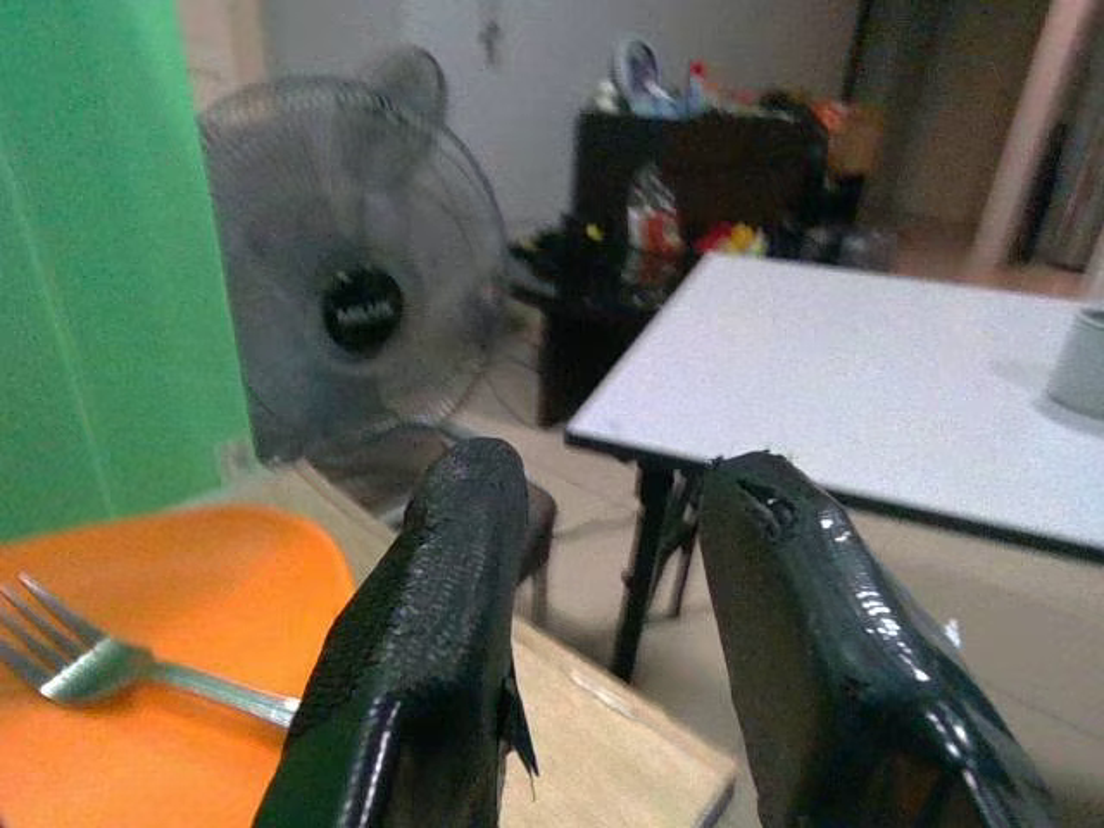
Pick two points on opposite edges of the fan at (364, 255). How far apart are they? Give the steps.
Actual size ≈ 37.8 cm
Edges: (333, 79), (395, 425)
Apparent size = √((395 − 333)² + (425 − 79)²) = 352 px
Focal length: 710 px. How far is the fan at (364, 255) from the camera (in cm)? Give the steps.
Distance from the camera = focal length × actual size / apparent size = 710 × 37.8 / 352 = 76.2 cm
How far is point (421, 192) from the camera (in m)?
0.750
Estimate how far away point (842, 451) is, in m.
0.531
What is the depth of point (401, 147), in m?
0.722
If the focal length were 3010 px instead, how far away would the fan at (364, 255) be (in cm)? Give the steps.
Distance from the camera = focal length × actual size / apparent size = 3010 × 37.8 / 352 = 323.2 cm
